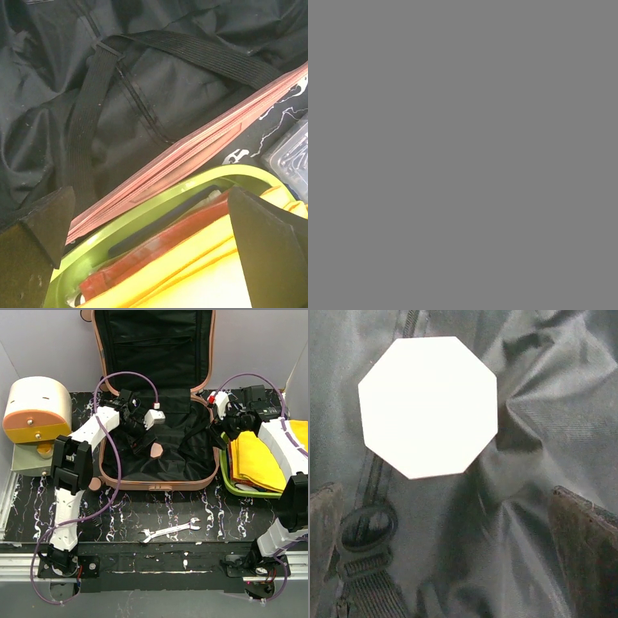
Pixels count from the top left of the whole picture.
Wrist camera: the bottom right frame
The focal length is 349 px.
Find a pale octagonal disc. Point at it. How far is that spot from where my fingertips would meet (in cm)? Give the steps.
Where the fingertips would meet: at (443, 491), depth ≈ 14.9 cm
Pale octagonal disc: at (429, 406), depth ≈ 15.8 cm
Forward = object depth - fingertip depth = 15.8 - 14.9 = 0.9 cm
Right of the fingertips ≈ -0.7 cm
Down from the fingertips ≈ -3.8 cm
Distance = sqrt(forward^2 + right^2 + down^2) = sqrt(0.9^2 + (-0.7)^2 + (-3.8)^2) = 4.0 cm
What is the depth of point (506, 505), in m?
0.165
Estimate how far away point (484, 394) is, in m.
0.163
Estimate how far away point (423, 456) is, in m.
0.163
